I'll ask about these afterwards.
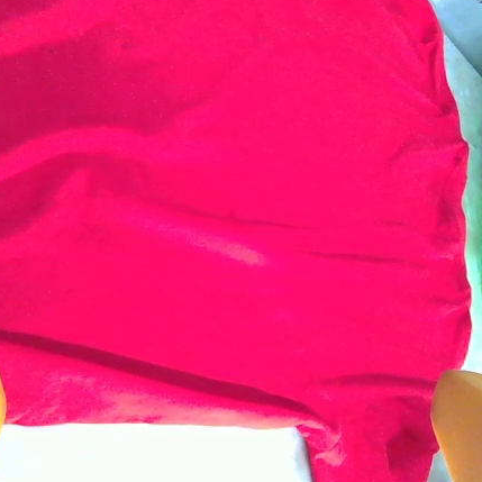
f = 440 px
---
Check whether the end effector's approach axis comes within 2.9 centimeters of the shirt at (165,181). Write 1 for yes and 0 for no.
0

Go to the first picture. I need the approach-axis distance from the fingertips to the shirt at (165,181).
approx. 20.2 centimeters

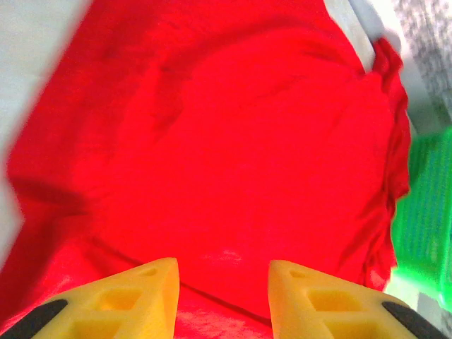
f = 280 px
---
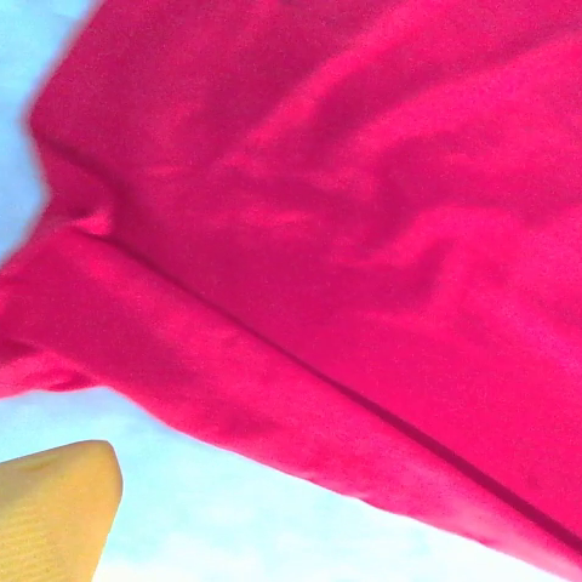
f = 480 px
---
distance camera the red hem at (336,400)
approx. 22.5 centimeters

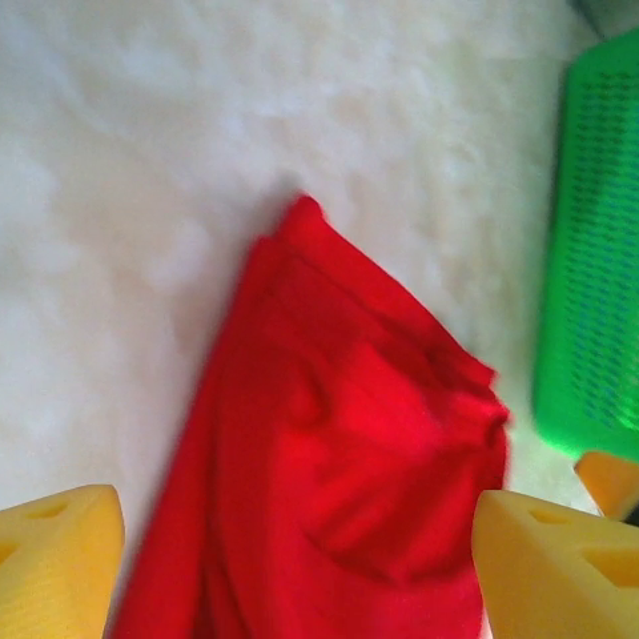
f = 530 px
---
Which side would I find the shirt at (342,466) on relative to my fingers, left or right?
right

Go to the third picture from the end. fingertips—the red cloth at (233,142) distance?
approx. 18.9 centimeters

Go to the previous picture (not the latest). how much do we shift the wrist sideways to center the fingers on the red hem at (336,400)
0.9 centimeters left

